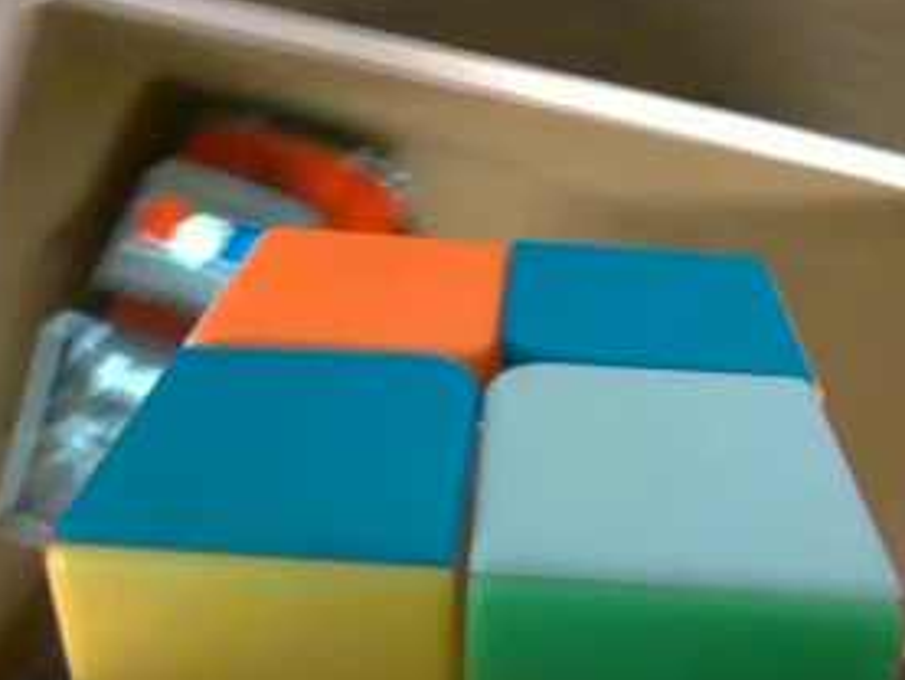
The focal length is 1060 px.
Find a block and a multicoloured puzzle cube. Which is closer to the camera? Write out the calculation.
Block: at (331, 289), depth: about 9.7 cm
Multicoloured puzzle cube: at (586, 658), depth: about 6.4 cm
Compare the depths: 6.4 < 9.7
Closer: multicoloured puzzle cube
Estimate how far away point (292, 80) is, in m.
0.233
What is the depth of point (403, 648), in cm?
6.5
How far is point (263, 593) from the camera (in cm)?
6.5
